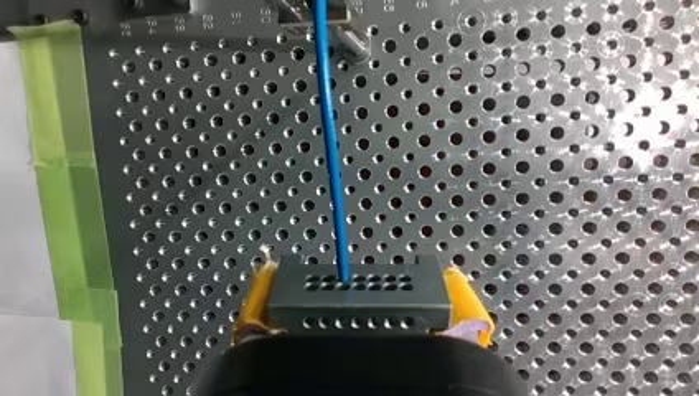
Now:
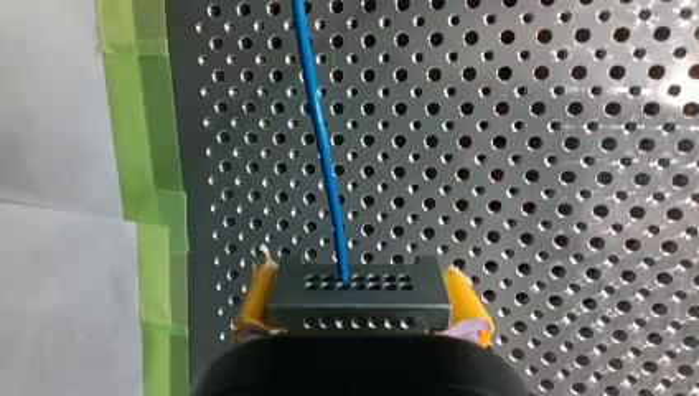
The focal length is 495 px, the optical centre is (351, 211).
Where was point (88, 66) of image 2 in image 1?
[22, 178]
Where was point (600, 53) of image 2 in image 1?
[473, 154]
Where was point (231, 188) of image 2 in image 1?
[159, 284]
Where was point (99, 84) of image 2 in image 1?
[33, 194]
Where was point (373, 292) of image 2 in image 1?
on the gripper
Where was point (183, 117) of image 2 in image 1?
[112, 221]
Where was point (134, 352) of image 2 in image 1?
out of view
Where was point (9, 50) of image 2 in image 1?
out of view
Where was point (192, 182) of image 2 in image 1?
[122, 280]
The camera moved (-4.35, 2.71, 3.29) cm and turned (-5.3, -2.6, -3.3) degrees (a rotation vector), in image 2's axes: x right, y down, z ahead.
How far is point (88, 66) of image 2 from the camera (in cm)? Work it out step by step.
Match in image 1: (22, 178)
Lens distortion: small
Corrected for the turn = (22, 178) rotated by (5.3, 2.6, 3.3) degrees = (53, 115)
Disparity in y = 115 − 66 = 49 px
Pixels from centre = 115 − 211 = -96 px
Depth = (focal length × move down − pixels from centre × move ahead) / disparity = (495 × 2.71 − (-96) × 3.29) / 49 = (1341.45 − (-315.84)) / 49 = 1657.29 / 49 = 33.8 cm
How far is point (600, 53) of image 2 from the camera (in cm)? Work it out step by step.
Match in image 1: (473, 154)
Lens distortion: small
Corrected for the turn = (473, 154) rotated by (5.3, 2.6, 3.3) degrees = (504, 114)
Disparity in x = 504 − 600 = -96 px
Pixels from centre = 504 − 351 = 153 px
Depth = (focal length × move right − pixels from centre × move ahead) / disparity = (495 × (-4.35) − 153 × 3.29) / (-96) = (-2153.25 − 503.37) / (-96) = -2656.62 / (-96) = 27.7 cm
